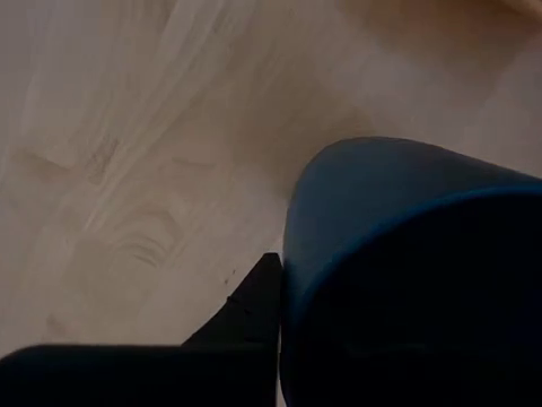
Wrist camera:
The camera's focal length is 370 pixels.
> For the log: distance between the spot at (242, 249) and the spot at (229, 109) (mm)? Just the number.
69
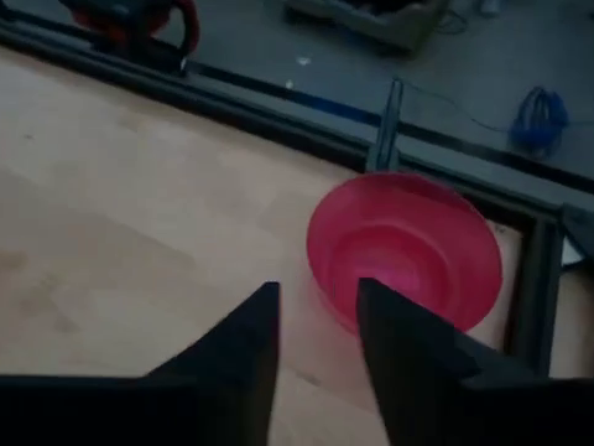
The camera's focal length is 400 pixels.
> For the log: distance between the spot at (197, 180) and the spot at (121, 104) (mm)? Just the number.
124
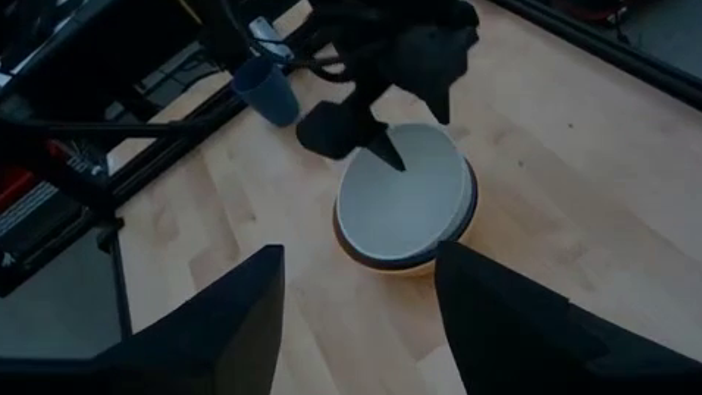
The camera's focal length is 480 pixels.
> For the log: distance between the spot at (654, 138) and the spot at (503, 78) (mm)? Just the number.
195
